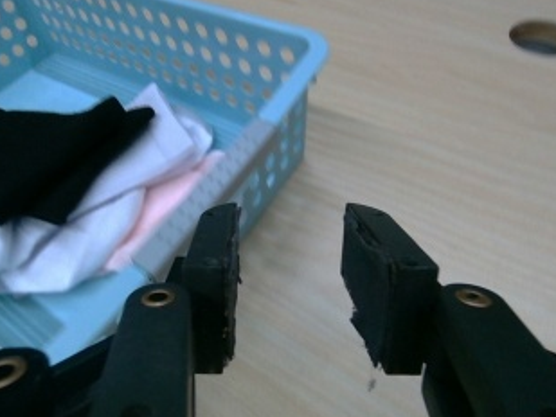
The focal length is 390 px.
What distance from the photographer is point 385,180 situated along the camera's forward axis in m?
0.247

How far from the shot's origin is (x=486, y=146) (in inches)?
10.14

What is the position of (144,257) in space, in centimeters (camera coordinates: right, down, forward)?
(-4.5, 1.7, 13.0)

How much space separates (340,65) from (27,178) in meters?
0.236

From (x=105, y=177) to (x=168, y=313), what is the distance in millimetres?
188

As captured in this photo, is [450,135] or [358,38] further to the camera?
[358,38]

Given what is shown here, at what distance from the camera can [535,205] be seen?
0.231m

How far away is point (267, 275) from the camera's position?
0.215 meters

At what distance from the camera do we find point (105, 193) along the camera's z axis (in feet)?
0.732

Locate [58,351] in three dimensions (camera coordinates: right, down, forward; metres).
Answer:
(-0.066, 0.043, 0.114)

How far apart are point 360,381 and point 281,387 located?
3.7cm

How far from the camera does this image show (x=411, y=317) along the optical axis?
75 mm

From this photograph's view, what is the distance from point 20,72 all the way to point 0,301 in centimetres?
21.8

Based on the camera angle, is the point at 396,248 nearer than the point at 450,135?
Yes

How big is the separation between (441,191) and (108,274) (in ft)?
0.657

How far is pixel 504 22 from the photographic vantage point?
332 millimetres

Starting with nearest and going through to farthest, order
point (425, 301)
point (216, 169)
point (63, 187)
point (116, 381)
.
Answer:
1. point (116, 381)
2. point (425, 301)
3. point (216, 169)
4. point (63, 187)

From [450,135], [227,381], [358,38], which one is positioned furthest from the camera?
[358,38]

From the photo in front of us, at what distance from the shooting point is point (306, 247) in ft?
0.735

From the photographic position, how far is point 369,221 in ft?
0.304

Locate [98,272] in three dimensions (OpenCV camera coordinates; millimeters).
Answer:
(-98, 35, 207)

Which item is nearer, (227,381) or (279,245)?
(227,381)
